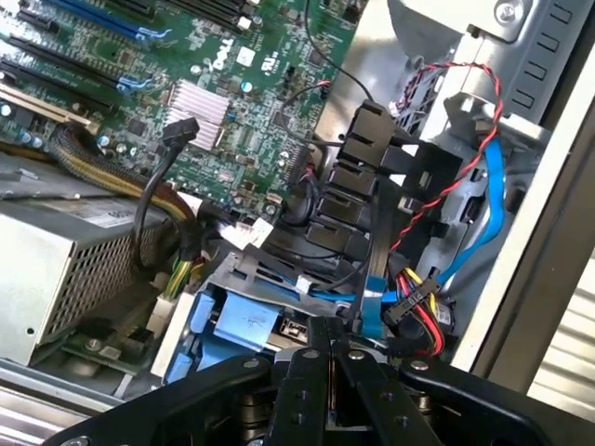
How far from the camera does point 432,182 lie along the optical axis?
0.235 m

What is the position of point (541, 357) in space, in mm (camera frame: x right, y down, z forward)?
(120, 64, 177)

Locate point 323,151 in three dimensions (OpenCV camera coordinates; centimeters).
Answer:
(2.3, -6.5, 31.6)

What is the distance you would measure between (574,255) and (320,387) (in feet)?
0.501

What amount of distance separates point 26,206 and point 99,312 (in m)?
0.073

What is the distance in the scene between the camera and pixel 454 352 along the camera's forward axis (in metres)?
0.175

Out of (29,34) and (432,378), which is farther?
(29,34)

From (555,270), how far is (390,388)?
0.430 feet

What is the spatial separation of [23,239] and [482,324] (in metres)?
0.214

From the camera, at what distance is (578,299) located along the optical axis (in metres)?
0.365

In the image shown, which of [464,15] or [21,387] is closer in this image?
[21,387]

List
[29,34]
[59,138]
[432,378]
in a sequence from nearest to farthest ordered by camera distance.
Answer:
[432,378], [59,138], [29,34]

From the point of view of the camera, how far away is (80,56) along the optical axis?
292 mm

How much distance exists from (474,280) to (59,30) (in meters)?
0.354

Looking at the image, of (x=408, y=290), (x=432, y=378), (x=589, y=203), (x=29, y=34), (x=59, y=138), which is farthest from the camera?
(x=29, y=34)

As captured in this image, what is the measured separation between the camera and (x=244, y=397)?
99 mm

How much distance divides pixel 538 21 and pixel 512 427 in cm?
25.4

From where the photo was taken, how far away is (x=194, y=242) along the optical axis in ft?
0.810

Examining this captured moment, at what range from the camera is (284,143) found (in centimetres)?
31.1

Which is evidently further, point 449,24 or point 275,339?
point 449,24

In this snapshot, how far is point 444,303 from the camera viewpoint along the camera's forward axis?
0.700ft

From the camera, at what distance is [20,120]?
288 mm

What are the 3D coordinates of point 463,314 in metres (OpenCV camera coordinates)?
(0.090, 0.048, 0.198)
